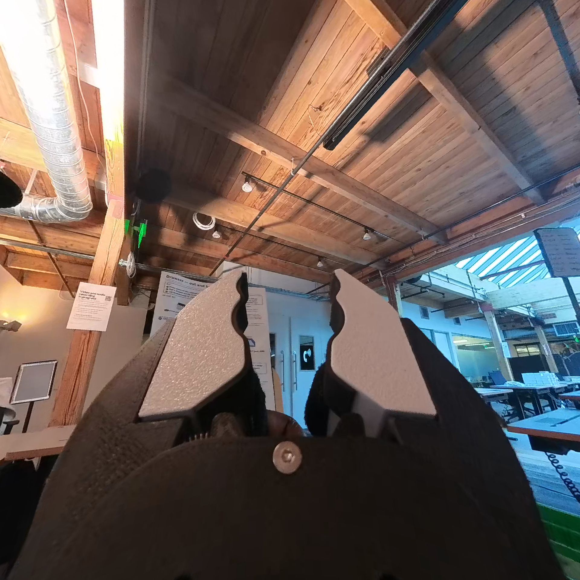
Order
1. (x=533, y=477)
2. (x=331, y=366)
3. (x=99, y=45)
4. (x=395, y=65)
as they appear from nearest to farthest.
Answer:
1. (x=331, y=366)
2. (x=99, y=45)
3. (x=395, y=65)
4. (x=533, y=477)

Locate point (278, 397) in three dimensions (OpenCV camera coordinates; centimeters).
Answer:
(-2.9, 26.9, 60.9)

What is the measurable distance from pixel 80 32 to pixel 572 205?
17.340 ft

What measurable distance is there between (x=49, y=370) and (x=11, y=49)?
7.219ft

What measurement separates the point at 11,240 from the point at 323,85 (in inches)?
183.11

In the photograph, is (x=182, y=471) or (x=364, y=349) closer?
(x=182, y=471)

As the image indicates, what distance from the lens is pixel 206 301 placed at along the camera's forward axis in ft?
0.331

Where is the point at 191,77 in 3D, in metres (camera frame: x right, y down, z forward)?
(-0.835, -1.808, 2.073)

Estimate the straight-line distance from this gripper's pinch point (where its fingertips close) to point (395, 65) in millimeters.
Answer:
2246

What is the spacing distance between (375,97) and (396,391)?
239.2cm

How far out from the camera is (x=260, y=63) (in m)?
1.987

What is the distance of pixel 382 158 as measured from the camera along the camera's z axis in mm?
2876

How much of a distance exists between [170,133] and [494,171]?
3.891 meters

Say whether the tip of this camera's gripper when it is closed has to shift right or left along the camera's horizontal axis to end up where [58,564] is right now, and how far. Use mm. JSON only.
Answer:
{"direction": "left", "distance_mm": 36}

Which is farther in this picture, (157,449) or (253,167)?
(253,167)

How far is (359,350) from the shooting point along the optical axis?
78 millimetres

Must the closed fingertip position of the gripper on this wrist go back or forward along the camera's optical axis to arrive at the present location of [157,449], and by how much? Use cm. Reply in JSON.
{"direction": "back", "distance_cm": 8.9}

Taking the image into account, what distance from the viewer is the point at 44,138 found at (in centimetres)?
169.2

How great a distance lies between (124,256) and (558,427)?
192.60 inches

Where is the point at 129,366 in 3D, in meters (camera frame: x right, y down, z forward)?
(-0.048, 0.023, 0.073)

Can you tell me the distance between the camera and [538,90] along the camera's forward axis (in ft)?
7.264

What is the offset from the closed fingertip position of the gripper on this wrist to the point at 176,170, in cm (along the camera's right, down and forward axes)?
(-139.4, -145.5, 284.7)

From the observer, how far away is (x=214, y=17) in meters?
1.731

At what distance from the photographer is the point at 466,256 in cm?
405.2

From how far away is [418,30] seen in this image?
1493 millimetres

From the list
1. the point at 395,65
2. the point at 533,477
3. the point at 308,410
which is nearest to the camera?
the point at 308,410
